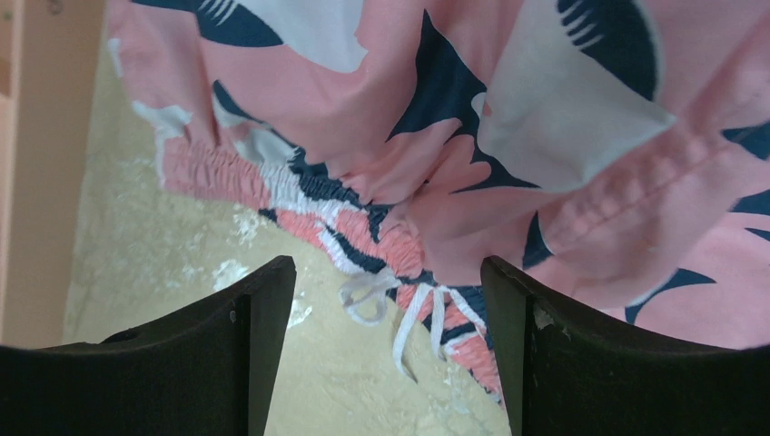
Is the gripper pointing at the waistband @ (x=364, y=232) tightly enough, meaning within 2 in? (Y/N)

Y

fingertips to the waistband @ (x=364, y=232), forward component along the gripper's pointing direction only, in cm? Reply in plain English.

Along where the gripper points, the separation between its tips and the waistband @ (x=364, y=232) is 3.6 cm.

